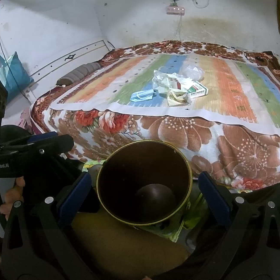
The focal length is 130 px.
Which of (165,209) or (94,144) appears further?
(94,144)

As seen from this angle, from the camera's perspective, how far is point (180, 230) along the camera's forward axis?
0.55 metres

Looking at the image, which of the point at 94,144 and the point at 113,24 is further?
the point at 113,24

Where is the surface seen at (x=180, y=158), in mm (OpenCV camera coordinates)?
(109, 52, 343)

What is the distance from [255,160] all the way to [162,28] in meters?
1.47

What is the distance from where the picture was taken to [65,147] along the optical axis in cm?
12.6

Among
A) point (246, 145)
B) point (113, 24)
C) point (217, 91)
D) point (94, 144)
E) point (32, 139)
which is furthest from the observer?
point (113, 24)

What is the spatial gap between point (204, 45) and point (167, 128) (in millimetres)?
1161

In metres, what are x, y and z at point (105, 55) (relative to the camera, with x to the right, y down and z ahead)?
(-0.419, -1.009, 1.314)

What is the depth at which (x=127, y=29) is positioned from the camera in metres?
1.15

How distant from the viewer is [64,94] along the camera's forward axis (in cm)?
71.4

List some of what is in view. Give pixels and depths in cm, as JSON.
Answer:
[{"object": "small box", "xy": [197, 91], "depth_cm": 39.8}, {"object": "dark bin", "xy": [144, 185], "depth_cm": 55.8}, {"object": "striped mat", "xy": [232, 101], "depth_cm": 37.2}, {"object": "face mask", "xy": [142, 96], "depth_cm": 45.8}]

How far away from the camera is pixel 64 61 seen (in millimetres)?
988

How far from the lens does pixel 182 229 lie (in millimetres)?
576

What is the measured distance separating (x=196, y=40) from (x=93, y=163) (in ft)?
4.74

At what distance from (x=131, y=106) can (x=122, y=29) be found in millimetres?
1433

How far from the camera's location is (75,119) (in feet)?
1.69

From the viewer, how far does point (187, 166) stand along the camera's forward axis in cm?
31.0
